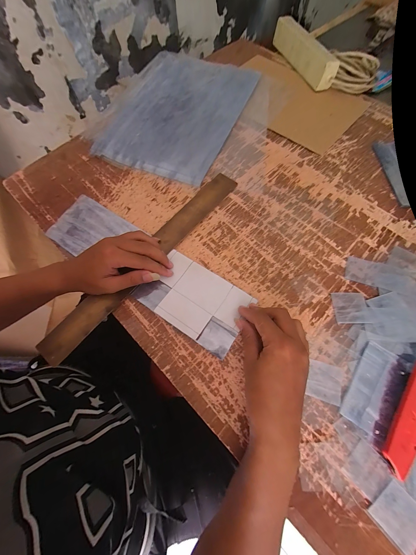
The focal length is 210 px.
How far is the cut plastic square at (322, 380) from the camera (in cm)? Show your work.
Edge pixels: (327, 364), (322, 401)
Actual size: about 5.1 cm
Apparent size = sqrt((327 - 322)^2 + (401 - 364)^2) = 37 px
Distance = focal length * actual size / apparent size = 210 * 5.1 / 37 = 28.9 cm
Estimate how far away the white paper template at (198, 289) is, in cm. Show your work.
Edge pixels: (161, 280), (237, 326)
Actual size: about 13.8 cm
Apparent size = sqrt((237 - 161)^2 + (326 - 280)^2) = 89 px
Distance = focal length * actual size / apparent size = 210 * 13.8 / 89 = 32.6 cm
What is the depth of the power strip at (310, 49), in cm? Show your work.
Edge pixels: (276, 25), (332, 81)
Actual size: about 20.0 cm
Apparent size = sqrt((332 - 276)^2 + (81 - 25)^2) = 79 px
Distance = focal length * actual size / apparent size = 210 * 20.0 / 79 = 53.2 cm
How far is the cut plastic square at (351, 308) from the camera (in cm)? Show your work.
Edge pixels: (333, 308), (369, 308)
Actual size: about 5.5 cm
Apparent size = 369 - 333 = 36 px
Distance = focal length * actual size / apparent size = 210 * 5.5 / 36 = 32.1 cm
